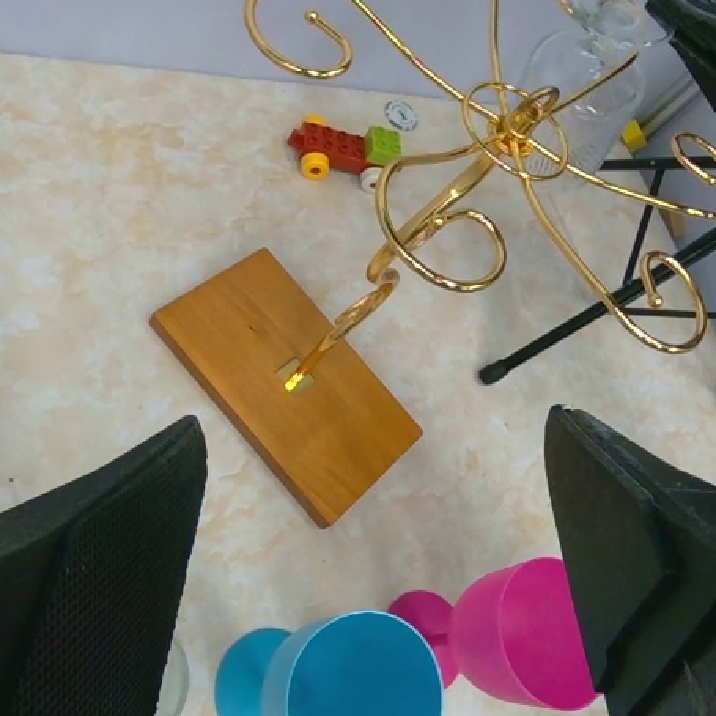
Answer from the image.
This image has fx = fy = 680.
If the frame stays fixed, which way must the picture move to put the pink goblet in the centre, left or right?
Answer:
Left.
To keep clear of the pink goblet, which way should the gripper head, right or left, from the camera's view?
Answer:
Left.
